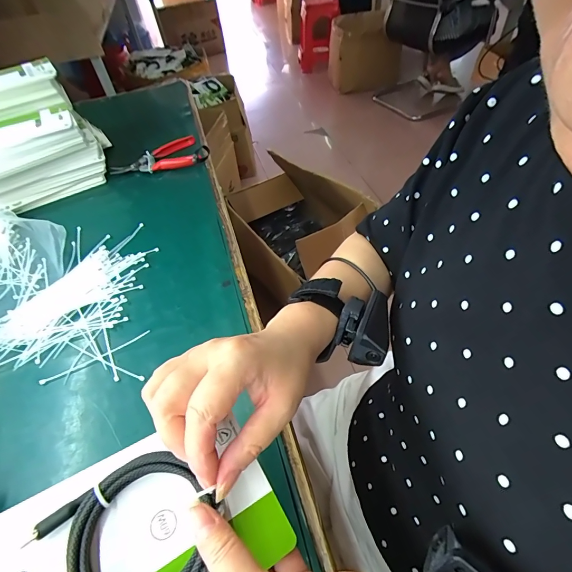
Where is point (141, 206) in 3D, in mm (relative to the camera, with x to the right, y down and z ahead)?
(-233, -128, 550)

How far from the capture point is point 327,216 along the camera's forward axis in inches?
58.70

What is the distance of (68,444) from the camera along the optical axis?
31.3 centimetres

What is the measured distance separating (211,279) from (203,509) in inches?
10.88

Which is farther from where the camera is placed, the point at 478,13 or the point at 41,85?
the point at 478,13

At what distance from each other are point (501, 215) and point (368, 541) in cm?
32.3

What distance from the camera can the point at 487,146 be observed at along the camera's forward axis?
24.1cm

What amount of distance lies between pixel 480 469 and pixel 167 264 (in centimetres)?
39.7

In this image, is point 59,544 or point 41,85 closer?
point 59,544

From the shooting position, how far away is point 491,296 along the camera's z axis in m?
0.20

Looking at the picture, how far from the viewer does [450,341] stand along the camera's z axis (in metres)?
0.23

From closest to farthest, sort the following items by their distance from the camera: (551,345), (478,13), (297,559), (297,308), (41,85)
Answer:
1. (551,345)
2. (297,559)
3. (297,308)
4. (41,85)
5. (478,13)

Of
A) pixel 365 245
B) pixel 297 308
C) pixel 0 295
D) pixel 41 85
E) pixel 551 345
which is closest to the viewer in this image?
pixel 551 345

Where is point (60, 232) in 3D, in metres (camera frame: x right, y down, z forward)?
(-0.293, -0.069, 0.444)

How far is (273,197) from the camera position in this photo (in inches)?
58.20

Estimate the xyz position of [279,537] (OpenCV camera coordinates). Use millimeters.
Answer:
(-4, 148, 200)

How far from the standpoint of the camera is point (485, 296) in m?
0.21

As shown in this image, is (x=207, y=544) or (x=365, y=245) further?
(x=365, y=245)

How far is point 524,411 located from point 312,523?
176mm

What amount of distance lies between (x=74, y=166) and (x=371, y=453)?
0.61 meters

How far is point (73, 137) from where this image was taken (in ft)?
1.73

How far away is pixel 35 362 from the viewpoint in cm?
37.1

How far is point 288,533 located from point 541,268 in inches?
8.08
